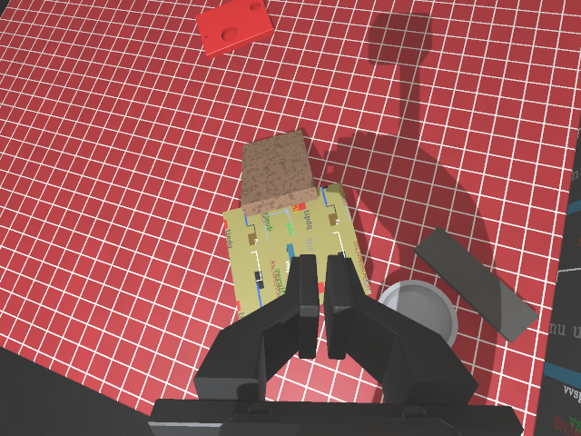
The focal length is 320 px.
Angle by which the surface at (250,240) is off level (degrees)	0 degrees
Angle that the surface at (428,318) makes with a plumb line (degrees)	90 degrees
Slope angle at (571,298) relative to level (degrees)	90 degrees
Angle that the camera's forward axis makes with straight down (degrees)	17 degrees
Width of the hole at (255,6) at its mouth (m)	0.014 m
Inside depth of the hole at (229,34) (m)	0.007 m
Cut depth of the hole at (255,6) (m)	0.007 m
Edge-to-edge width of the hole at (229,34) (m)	0.023 m
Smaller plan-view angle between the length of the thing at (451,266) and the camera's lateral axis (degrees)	49 degrees
